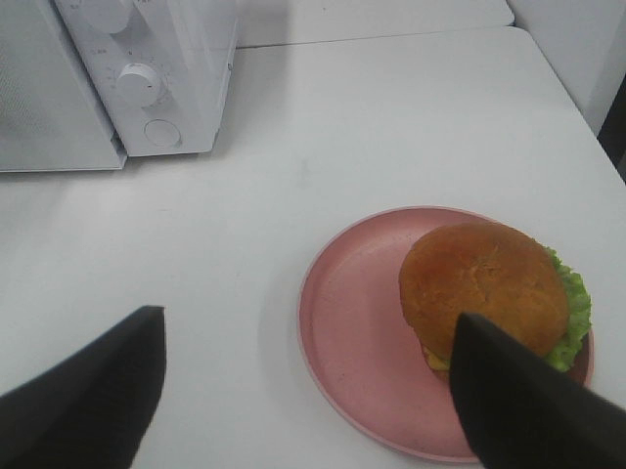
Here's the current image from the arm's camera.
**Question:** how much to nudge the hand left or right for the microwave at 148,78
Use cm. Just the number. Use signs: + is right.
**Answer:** -14.2

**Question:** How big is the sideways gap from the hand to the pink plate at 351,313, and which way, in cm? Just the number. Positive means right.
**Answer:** +3.4

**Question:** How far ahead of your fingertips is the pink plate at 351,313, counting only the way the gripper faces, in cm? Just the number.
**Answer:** 22.3

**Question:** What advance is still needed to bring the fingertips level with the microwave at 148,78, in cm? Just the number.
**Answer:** 36.3

